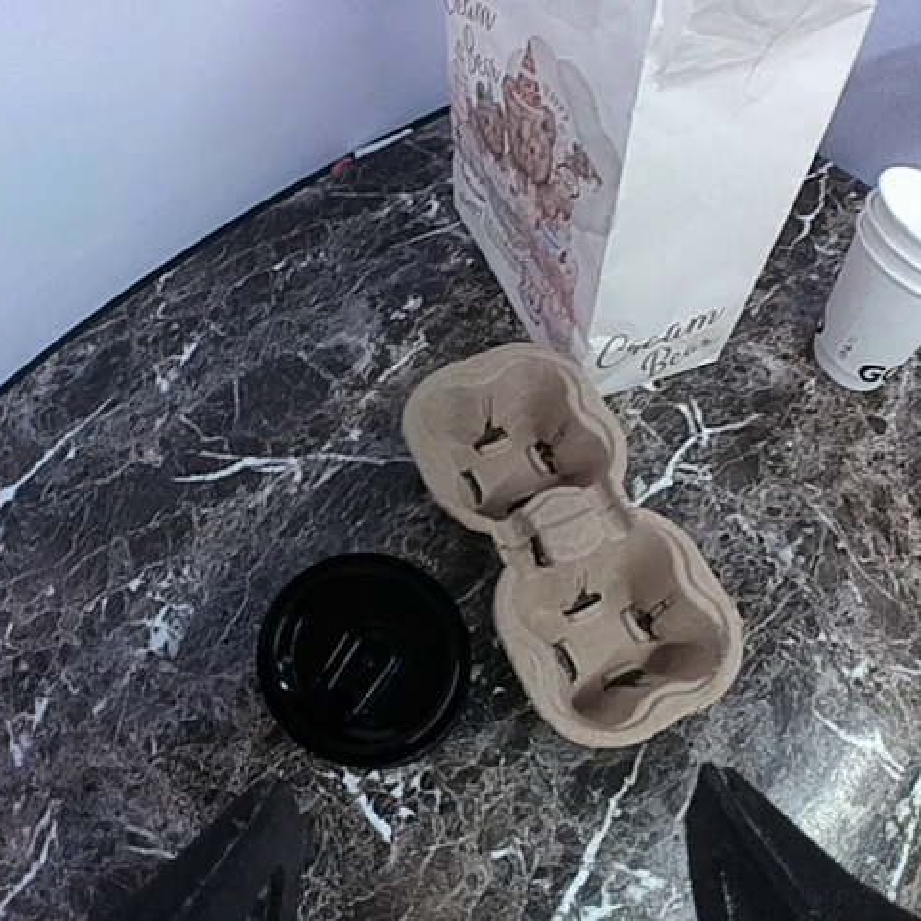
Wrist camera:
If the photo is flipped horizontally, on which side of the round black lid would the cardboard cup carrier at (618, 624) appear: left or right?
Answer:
Left
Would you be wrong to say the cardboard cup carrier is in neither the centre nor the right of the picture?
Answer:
Yes
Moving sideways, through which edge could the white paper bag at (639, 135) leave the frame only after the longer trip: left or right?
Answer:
Left
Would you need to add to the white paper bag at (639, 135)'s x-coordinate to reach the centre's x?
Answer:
No
